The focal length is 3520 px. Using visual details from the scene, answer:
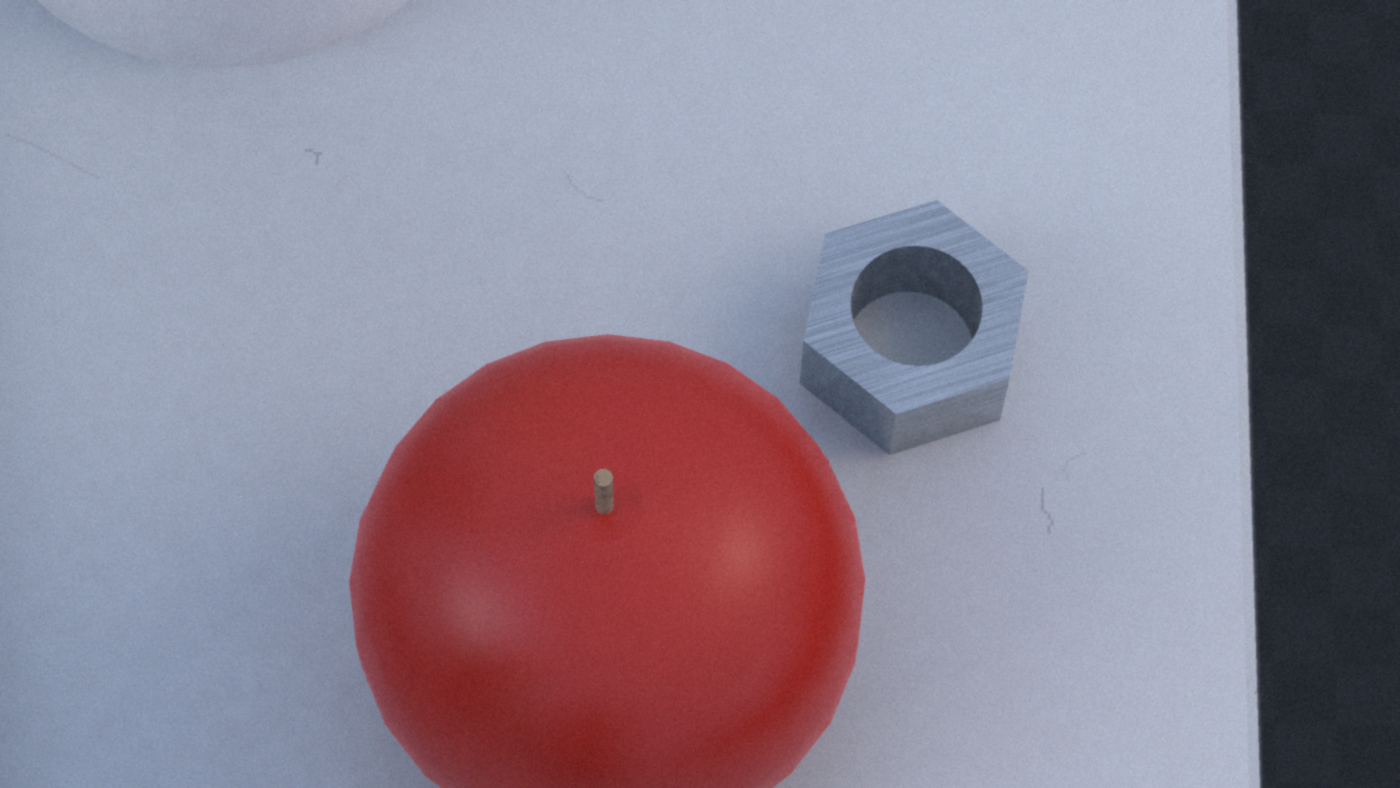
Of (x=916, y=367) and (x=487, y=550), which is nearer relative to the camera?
(x=487, y=550)

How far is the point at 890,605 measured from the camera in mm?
541

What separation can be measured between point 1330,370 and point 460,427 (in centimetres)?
77.2

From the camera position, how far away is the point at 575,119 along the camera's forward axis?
22.58 inches

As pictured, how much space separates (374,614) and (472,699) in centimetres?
2.1

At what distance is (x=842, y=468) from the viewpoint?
0.550 meters

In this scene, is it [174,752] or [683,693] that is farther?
[174,752]

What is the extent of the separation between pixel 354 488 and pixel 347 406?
0.014 m

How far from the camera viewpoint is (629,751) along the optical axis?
0.475 m

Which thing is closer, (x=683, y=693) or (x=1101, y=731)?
(x=683, y=693)

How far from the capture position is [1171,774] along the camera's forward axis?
531mm

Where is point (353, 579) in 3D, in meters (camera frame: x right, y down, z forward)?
(-0.049, 0.026, 0.498)

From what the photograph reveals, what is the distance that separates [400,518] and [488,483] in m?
0.015

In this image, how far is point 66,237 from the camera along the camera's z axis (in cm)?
56.4

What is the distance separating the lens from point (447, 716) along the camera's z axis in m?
0.480

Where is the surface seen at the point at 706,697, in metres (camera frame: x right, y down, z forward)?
(0.001, 0.041, 0.475)

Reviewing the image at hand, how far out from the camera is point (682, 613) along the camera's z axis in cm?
47.2
